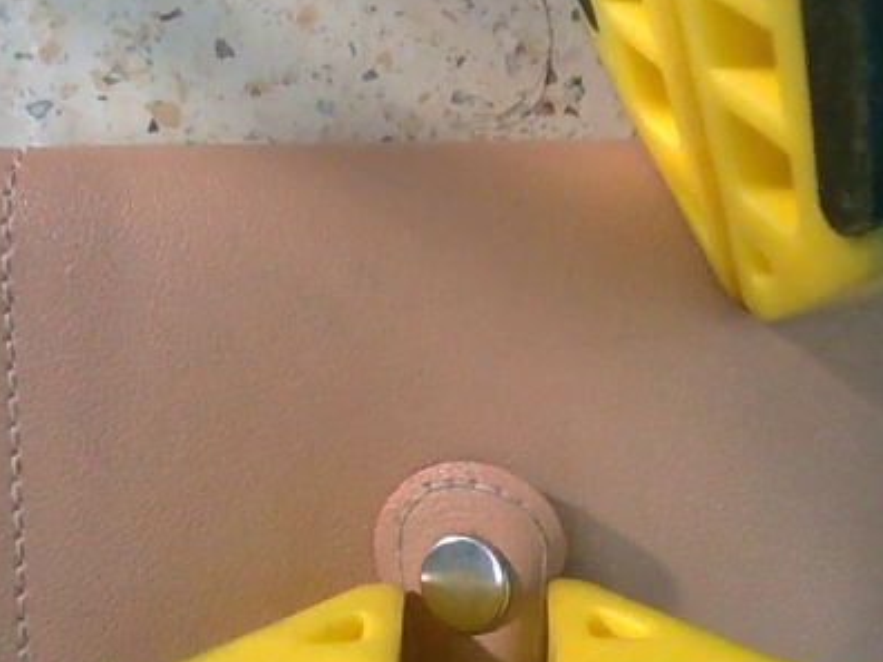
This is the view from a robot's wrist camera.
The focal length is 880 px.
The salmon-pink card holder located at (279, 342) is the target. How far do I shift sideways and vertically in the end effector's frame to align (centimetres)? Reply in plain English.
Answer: In the gripper's frame, pointing the fingers straight at the salmon-pink card holder located at (279, 342) calls for a shift of 2.1 cm left and 2.6 cm up.
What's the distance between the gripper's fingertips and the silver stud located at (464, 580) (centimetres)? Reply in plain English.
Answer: The straight-line distance between the gripper tips and the silver stud located at (464, 580) is 0.8 cm.
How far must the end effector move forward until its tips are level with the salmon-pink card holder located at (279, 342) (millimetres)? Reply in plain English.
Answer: Along the gripper's pointing direction, the salmon-pink card holder located at (279, 342) lies ahead of the fingertips by 16 mm.
